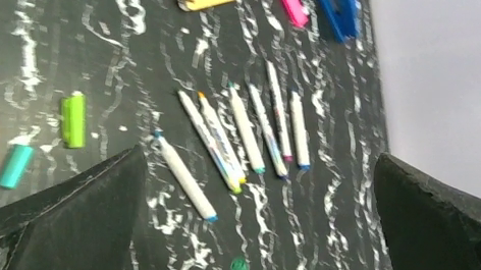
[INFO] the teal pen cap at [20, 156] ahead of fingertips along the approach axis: 7.1 centimeters
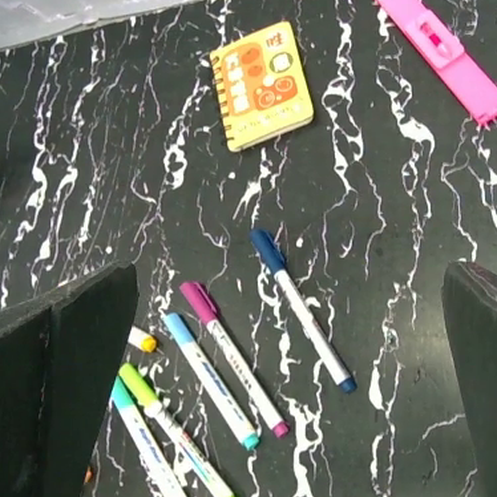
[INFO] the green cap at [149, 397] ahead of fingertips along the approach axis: 6.5 centimeters
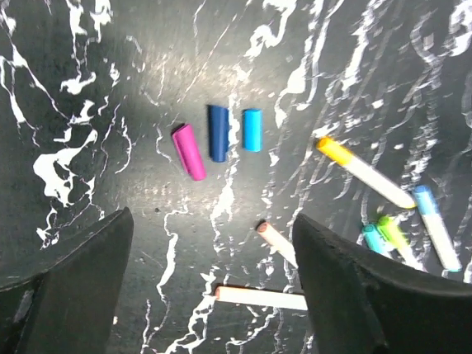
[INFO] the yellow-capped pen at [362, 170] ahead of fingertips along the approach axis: 10.4 centimeters
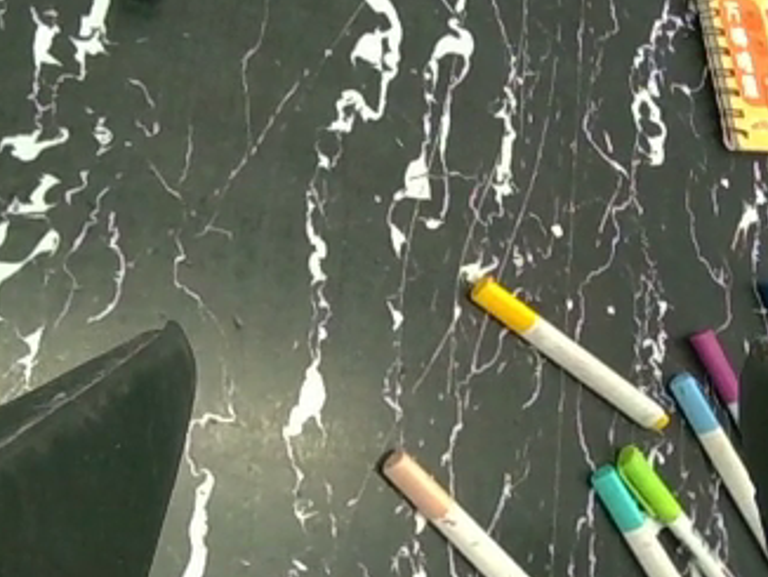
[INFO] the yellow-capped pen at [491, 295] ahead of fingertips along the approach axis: 16.0 centimeters
